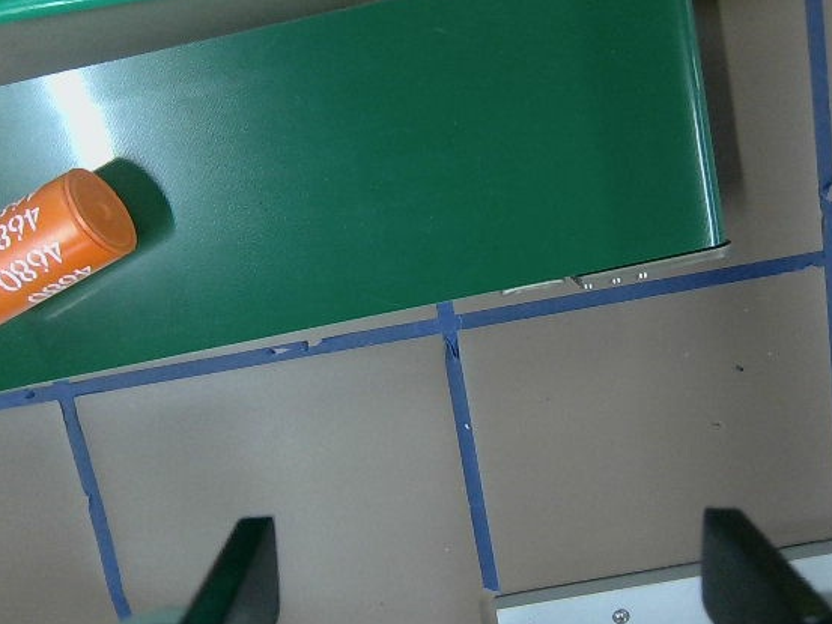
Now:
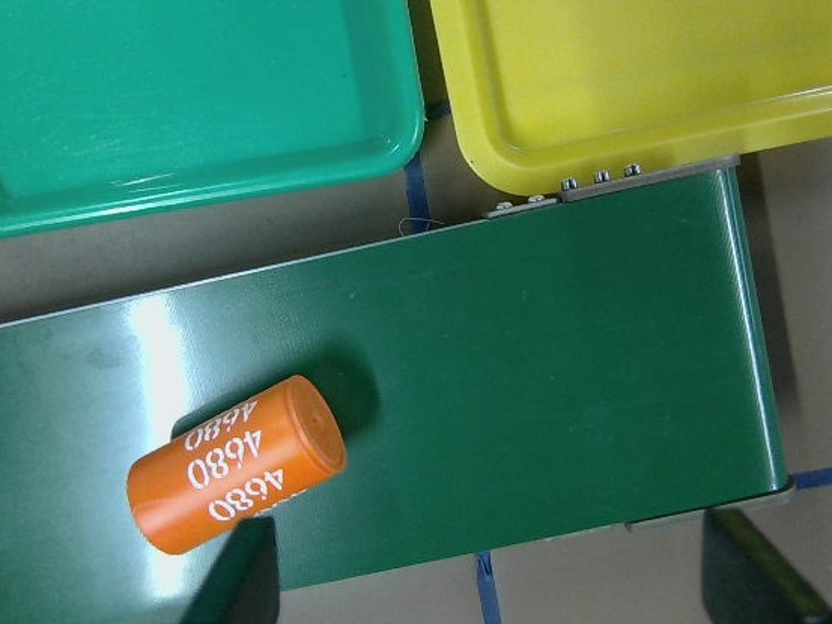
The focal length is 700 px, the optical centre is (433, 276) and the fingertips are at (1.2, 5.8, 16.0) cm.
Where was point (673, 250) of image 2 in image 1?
[624, 17]
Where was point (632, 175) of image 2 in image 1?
out of view
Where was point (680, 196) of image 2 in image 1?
out of view
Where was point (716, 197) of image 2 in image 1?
out of view
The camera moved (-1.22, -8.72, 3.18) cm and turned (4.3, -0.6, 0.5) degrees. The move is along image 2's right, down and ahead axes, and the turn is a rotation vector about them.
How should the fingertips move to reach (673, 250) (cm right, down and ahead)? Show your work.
In image 1: (624, 17)
Lens distortion: small
Corrected for the turn = (624, 17) rotated by (-4.3, 0.6, -0.5) degrees = (625, 73)
Shift in y = 73 - 250 = -177 px
Pixels from centre = 73 - 276 = -203 px
Depth = (focal length * move down - pixels from centre * move ahead) / shift = (700 * (-8.72) - (-203) * 3.18) / (-177) = (-6104 - (-645.54)) / (-177) = -5458.46 / (-177) = 30.8 cm
Right of the camera = (x - centre x) * depth / focal length = (673 - 433) * 30.8 / 700 = 10.6 cm
Down from the camera = (y - centre y) * depth / focal length = (250 - 276) * 30.8 / 700 = -1.1 cm
From the fingertips = (right, down, depth) - fingertips = (10.6, -1.1, 30.8) - (1.2, 5.8, 16.0) = (9.4, -6.9, 14.8) cm
Between the fingers? no
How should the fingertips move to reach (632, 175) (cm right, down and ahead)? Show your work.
In image 1: out of view, so can't triangulate
Depth by eye ~ 31.0 cm
Right of the camera = (x - centre x) * depth / focal length = (632 - 433) * 31.0 / 700 = 8.8 cm
Down from the camera = (y - centre y) * depth / focal length = (175 - 276) * 31.0 / 700 = -4.5 cm
From the fingertips = (right, down, depth) - fingertips = (8.8, -4.5, 31.0) - (1.2, 5.8, 16.0) = (7.6, -10.3, 15.0) cm
Between the fingers? no
